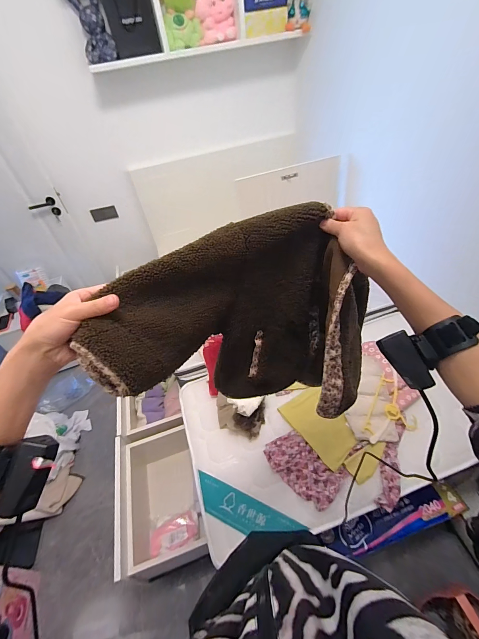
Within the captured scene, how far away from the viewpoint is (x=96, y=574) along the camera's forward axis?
3.874 feet

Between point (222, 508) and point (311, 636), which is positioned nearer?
point (311, 636)

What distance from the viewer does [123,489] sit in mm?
1067

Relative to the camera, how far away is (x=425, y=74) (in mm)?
1324

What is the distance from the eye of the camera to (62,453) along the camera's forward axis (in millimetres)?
1456

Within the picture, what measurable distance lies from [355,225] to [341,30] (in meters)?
1.739

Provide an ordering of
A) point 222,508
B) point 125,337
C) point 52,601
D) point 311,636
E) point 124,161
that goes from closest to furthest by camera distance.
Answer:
1. point 311,636
2. point 125,337
3. point 222,508
4. point 52,601
5. point 124,161

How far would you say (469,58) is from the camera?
3.954 ft

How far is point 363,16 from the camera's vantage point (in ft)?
4.457

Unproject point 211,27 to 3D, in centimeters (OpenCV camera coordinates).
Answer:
(-14.6, -150.0, 144.5)

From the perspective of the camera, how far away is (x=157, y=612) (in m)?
1.088

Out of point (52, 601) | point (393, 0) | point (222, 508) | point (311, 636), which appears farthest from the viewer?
point (393, 0)

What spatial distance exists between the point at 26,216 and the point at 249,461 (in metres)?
1.843

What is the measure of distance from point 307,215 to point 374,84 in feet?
5.456

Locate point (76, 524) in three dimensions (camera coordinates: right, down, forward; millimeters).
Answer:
(-769, 966, 1325)

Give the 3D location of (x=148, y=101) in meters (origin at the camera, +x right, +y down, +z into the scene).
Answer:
(-0.511, -1.224, 1.578)

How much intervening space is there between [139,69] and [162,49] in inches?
6.41

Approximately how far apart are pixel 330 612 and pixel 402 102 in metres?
1.953

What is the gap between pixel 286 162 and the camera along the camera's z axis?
1.644m

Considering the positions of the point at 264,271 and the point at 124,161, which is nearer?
the point at 264,271

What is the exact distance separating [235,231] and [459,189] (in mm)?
1450

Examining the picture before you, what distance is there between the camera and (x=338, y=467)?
917 millimetres

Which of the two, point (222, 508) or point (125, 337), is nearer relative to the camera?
point (125, 337)
